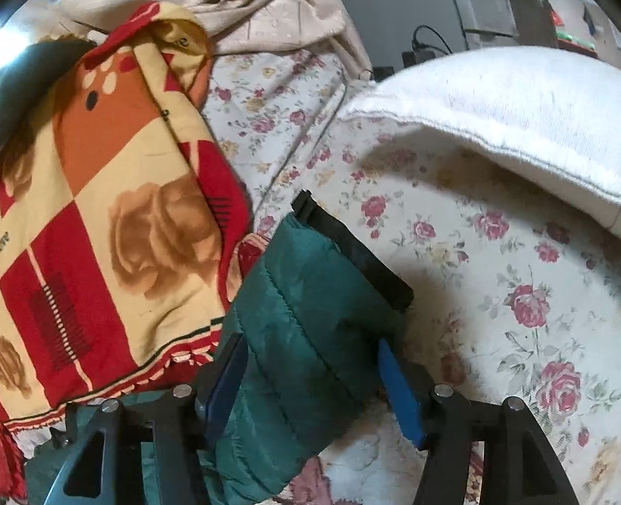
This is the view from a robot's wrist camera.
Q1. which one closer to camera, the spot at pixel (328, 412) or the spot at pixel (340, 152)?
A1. spot at pixel (328, 412)

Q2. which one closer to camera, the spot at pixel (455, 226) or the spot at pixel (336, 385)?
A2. spot at pixel (336, 385)

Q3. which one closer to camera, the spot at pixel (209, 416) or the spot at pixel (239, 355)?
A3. spot at pixel (209, 416)

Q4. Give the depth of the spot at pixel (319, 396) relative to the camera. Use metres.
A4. 0.112

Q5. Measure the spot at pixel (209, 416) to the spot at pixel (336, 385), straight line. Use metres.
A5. 0.065

